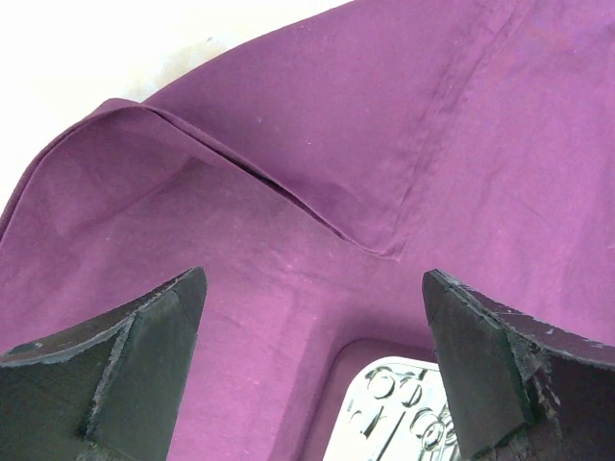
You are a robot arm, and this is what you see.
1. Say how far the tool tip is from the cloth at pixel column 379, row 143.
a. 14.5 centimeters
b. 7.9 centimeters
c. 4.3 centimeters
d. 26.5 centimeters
a
